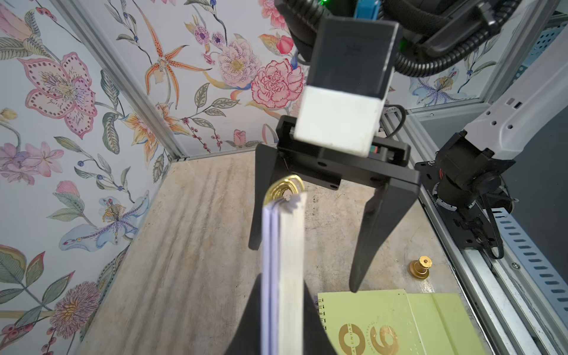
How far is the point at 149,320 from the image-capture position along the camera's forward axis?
39.5cm

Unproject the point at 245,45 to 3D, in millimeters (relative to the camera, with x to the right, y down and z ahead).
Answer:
(-91, -307, 512)

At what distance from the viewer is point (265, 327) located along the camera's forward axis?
0.203 feet

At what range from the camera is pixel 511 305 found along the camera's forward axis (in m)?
0.31

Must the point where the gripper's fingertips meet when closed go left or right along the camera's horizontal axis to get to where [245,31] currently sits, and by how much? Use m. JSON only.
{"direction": "left", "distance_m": 0.089}

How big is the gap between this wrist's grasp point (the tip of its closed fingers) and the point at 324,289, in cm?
32.2

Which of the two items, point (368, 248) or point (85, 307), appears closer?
point (368, 248)

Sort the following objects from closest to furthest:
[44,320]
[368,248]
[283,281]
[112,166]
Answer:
[283,281] → [368,248] → [44,320] → [112,166]

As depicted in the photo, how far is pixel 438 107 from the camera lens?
626 mm

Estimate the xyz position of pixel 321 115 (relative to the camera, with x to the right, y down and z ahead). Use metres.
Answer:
(0.017, -0.022, 0.082)

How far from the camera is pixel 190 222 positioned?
52.7cm

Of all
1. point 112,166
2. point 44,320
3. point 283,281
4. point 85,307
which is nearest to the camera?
point 283,281

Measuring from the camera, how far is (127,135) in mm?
574

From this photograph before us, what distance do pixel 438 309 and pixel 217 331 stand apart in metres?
0.36

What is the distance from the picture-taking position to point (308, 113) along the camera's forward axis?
0.09 m

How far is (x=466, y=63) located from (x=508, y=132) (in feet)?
1.33

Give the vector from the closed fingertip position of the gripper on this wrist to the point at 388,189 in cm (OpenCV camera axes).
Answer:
(7.1, -4.0, 3.7)

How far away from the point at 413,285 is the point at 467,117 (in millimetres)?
523

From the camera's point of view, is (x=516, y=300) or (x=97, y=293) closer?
(x=516, y=300)

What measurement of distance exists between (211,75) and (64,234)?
0.48 metres

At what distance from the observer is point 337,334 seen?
289mm

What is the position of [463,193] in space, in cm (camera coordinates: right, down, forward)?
(33.6, 3.6, 36.7)

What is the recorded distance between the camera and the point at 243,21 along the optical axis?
1.564 feet

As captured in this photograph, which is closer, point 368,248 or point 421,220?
point 368,248

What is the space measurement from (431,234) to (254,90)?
0.55m

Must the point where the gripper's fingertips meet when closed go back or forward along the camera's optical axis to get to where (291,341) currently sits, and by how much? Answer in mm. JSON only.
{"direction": "back", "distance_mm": 34}

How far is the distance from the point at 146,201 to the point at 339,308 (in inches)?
23.74
